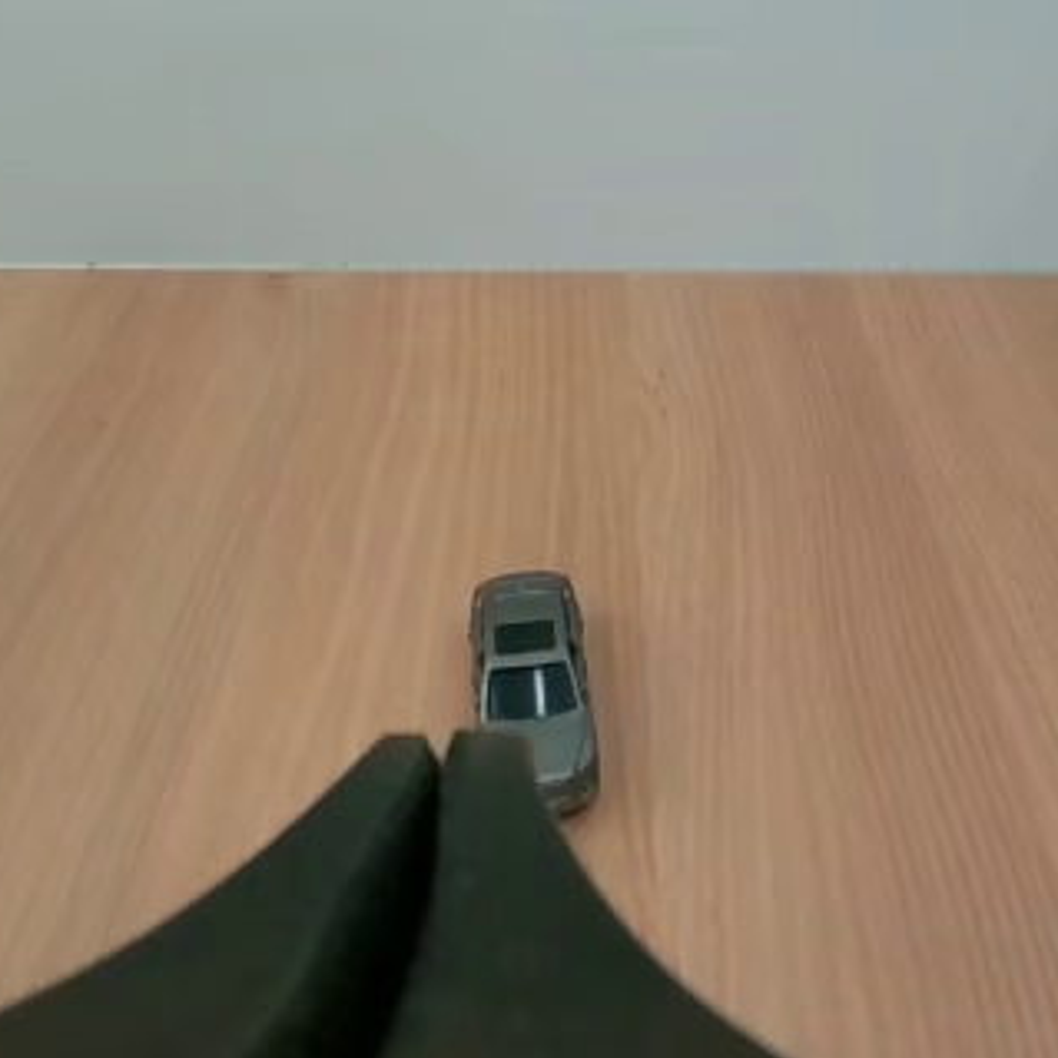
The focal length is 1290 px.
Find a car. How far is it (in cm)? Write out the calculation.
Pixel: (525, 618)
Edges: (476, 701), (588, 686)
Span in the image = √((588 − 476)² + (701 − 686)²) = 113 px
Physical span ≈ 2.5 cm
Distance = focal length × physical span / span in the image = 1290 × 2.5 / 113 = 28.5 cm
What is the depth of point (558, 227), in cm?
47.8
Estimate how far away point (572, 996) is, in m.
0.069
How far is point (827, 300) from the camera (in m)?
0.470
